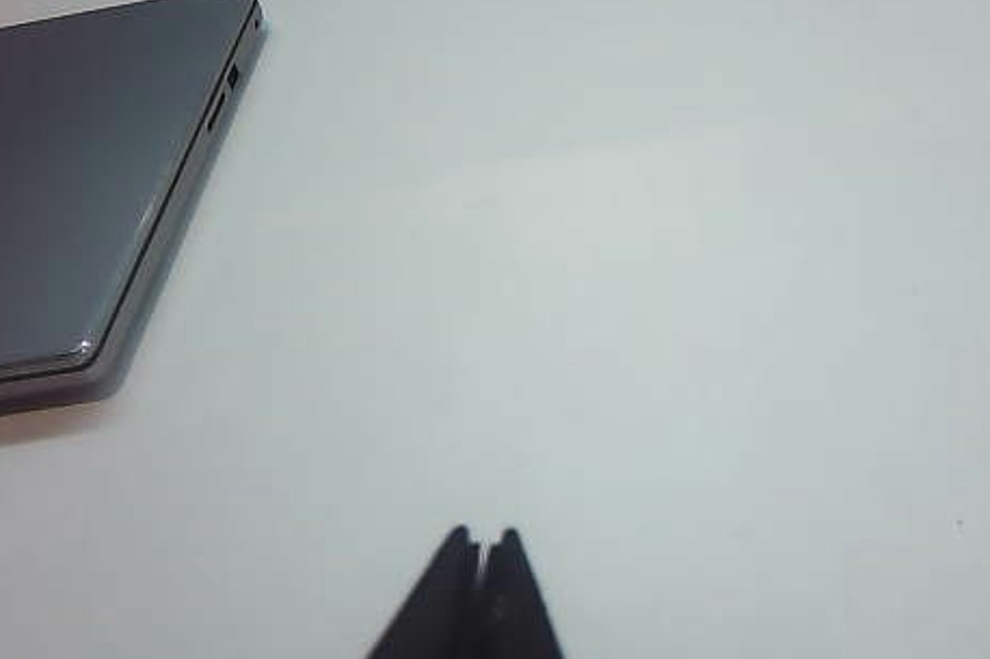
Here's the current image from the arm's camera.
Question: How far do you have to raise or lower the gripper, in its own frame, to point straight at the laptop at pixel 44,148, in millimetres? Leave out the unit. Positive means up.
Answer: -98

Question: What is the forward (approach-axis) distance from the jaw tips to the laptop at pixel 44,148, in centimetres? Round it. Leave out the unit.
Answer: 26

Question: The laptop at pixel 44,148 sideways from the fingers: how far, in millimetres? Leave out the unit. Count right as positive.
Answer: -195

